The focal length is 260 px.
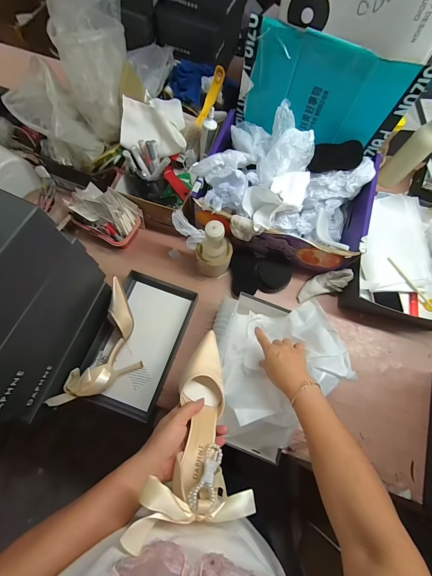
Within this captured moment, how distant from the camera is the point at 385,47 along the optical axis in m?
0.461

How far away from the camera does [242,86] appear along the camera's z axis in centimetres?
62.3

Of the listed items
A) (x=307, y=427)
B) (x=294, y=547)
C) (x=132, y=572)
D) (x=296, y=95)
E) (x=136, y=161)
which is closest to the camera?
(x=132, y=572)

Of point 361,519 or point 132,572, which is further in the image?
point 361,519

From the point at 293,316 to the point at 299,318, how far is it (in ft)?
0.041

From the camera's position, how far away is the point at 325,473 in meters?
0.347

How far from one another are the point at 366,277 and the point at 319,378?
0.334 m

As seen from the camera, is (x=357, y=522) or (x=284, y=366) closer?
(x=357, y=522)

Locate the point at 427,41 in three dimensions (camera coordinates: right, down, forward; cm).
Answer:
(35.4, -41.2, 44.2)

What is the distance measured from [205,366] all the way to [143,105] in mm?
631

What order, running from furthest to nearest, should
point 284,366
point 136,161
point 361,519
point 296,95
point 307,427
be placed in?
1. point 136,161
2. point 296,95
3. point 284,366
4. point 307,427
5. point 361,519

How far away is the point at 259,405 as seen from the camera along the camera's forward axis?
18.78 inches

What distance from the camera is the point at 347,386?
642 millimetres

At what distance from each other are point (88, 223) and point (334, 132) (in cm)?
62.8

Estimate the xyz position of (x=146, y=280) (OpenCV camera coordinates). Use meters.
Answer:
(-0.177, -0.020, 0.675)

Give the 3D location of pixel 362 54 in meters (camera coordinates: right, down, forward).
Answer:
(0.266, -0.424, 0.479)

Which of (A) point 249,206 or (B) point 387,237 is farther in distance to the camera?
(B) point 387,237

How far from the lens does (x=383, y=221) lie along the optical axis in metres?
0.693

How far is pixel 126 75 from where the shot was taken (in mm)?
661

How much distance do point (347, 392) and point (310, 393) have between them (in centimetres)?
30.1

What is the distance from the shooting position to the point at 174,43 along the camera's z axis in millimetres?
812

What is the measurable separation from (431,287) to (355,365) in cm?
29.6

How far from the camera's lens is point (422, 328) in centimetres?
66.9
